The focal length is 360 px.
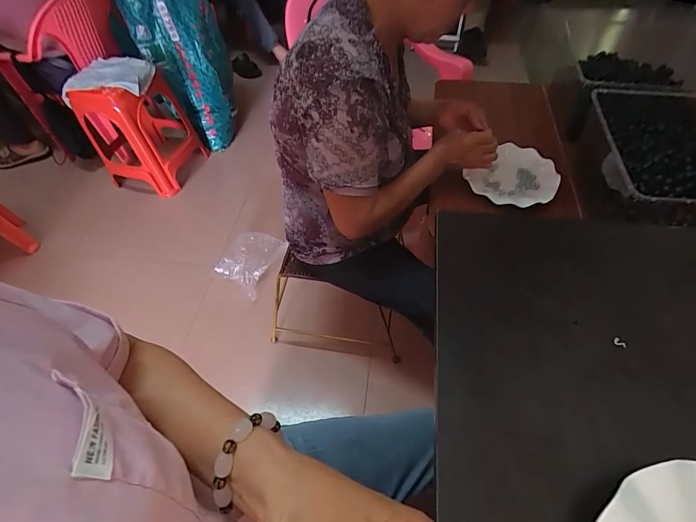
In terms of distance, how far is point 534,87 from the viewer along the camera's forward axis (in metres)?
0.924

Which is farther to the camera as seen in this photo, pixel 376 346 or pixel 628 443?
pixel 376 346

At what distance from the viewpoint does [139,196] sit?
2136mm

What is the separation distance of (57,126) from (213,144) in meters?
0.573

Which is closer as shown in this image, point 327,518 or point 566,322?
point 327,518

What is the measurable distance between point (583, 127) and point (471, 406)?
687 millimetres

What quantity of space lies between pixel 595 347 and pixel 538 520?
0.153m

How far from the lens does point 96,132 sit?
1452 millimetres

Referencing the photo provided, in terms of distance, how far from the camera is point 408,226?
1229 millimetres

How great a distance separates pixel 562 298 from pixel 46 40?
1699mm

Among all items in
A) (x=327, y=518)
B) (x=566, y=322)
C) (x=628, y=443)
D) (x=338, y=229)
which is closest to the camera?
(x=327, y=518)

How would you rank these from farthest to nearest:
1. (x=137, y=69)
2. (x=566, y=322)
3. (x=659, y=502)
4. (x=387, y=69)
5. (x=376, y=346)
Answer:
(x=137, y=69), (x=376, y=346), (x=387, y=69), (x=566, y=322), (x=659, y=502)

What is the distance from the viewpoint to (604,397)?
0.975 ft

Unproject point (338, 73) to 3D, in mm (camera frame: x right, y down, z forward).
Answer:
(-13, -265, 503)

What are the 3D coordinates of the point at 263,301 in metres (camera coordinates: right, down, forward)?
(-0.293, 0.141, 1.228)

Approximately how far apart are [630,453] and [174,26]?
166.1 cm

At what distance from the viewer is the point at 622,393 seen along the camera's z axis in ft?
0.975

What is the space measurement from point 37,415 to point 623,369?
407mm

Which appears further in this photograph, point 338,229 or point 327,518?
point 338,229

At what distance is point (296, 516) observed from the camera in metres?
0.174

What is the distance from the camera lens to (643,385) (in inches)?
11.85

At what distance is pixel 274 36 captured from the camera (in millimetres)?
1722

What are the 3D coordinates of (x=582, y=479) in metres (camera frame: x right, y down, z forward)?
(0.171, 0.159, 0.260)
